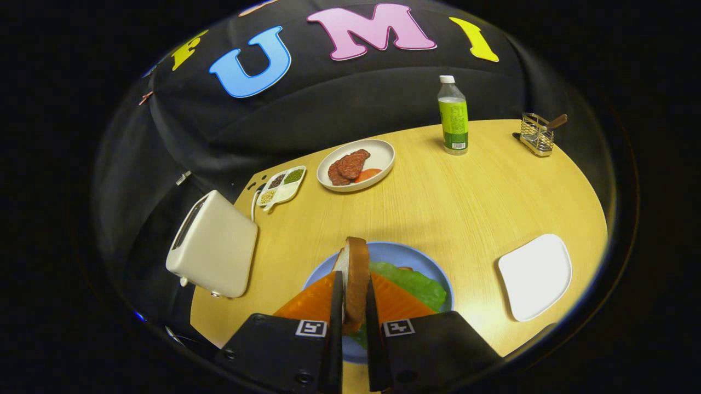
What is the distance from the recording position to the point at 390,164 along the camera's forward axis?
37.6 cm

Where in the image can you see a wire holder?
[536, 134]

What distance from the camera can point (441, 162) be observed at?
1.204ft

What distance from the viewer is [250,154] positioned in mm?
662

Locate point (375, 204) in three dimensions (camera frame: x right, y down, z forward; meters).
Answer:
(0.037, 0.000, 0.345)

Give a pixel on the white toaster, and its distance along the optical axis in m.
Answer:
(213, 246), 0.236 m

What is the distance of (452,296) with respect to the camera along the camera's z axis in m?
0.153

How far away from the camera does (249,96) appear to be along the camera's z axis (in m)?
0.441

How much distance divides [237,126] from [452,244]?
81.7 centimetres

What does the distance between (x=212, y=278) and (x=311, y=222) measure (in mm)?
245

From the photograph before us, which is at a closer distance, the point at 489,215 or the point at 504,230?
the point at 504,230

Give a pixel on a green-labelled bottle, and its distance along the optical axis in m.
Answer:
(453, 116), 0.284 m

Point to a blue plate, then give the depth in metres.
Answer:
(405, 254), 0.228 metres

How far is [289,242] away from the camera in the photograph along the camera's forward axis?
13.67 inches

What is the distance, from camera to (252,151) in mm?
653

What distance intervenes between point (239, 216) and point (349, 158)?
30.7 centimetres

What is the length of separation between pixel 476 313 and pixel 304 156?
28.24 inches

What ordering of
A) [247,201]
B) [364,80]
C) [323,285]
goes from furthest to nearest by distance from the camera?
[247,201]
[364,80]
[323,285]

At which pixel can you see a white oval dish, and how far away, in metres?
(383, 156), 0.442 metres

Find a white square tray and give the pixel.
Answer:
(535, 276)

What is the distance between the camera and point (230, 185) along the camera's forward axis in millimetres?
800

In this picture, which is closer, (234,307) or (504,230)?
(504,230)

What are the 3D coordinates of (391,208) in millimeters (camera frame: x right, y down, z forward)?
(65, 8, 324)
